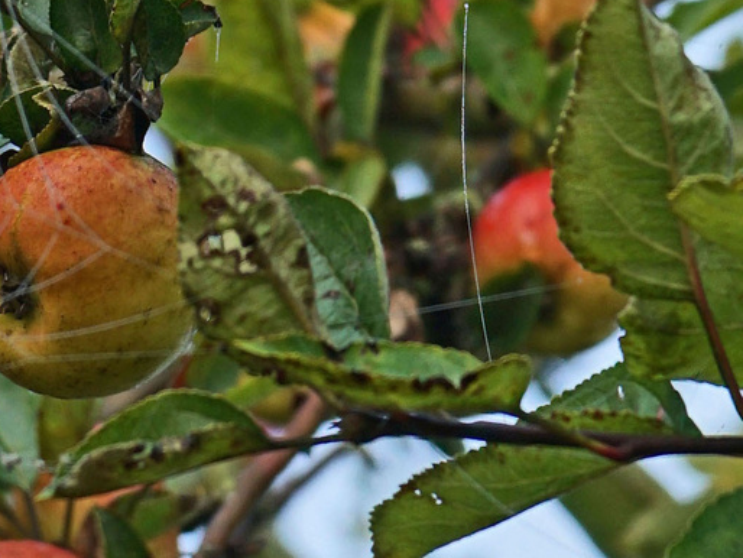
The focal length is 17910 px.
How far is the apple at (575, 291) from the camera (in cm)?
424.0
